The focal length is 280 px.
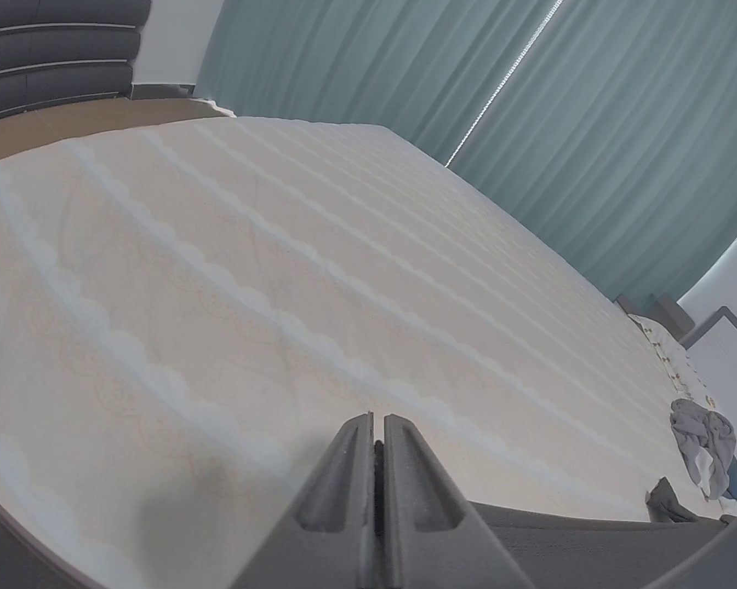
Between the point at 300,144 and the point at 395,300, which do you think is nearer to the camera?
the point at 395,300

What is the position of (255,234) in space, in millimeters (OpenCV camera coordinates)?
(-95, -50, 224)

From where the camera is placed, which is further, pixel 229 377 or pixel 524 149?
pixel 524 149

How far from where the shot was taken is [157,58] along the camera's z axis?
113.6 centimetres

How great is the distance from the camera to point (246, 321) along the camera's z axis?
0.544 ft

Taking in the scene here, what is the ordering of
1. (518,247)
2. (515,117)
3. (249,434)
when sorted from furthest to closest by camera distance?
(515,117) → (518,247) → (249,434)

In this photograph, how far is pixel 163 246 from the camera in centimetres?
16.7

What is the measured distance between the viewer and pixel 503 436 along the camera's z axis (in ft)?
0.650

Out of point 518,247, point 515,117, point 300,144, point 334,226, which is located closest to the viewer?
point 334,226

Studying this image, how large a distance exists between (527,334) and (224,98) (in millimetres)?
2127

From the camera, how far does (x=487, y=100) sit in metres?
1.063

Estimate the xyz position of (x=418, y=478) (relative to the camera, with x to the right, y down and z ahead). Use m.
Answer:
(0.012, 0.046, 0.063)

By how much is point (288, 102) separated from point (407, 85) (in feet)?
2.280

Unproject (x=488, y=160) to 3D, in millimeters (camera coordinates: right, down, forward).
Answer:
(565, -626, 1186)

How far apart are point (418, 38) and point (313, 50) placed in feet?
1.849

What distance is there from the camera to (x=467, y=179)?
125.4 centimetres

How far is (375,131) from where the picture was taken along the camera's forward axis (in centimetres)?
84.3

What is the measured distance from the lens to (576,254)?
50.78 inches

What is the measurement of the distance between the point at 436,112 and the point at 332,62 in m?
0.609

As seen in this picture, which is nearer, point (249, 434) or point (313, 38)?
point (249, 434)

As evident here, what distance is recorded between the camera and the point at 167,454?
97mm

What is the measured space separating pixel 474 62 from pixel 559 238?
3.159ft

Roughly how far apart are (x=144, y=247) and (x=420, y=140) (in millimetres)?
1354
